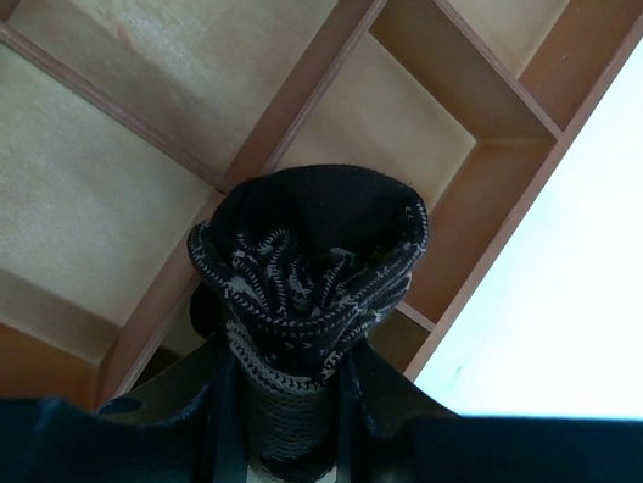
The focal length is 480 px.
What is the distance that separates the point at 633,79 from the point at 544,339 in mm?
142

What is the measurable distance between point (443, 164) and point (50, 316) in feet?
0.560

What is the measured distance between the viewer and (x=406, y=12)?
0.167 m

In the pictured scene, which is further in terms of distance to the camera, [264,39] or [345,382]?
[264,39]

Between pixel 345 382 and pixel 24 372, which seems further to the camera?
pixel 24 372

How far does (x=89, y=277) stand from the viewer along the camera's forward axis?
0.172 meters

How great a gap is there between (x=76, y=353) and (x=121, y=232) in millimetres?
49

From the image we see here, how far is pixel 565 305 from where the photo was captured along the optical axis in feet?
0.856

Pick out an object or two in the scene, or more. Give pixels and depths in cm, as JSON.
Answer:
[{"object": "rolled sock", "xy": [307, 272], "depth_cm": 10.8}, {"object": "orange wooden organiser tray", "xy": [502, 138], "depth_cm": 20.2}]

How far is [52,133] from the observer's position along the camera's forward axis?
0.527ft

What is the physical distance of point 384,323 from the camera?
0.187 meters

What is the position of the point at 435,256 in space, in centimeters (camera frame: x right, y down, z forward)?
(4.6, 0.6, 19.3)

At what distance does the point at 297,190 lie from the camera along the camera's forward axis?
0.117 m

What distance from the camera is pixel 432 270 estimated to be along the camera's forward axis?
0.620 ft

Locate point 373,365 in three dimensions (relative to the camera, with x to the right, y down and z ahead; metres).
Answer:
(0.011, 0.026, 0.098)

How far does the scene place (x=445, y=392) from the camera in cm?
24.4

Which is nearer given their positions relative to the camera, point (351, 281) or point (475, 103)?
point (351, 281)

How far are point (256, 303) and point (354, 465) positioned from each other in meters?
0.068
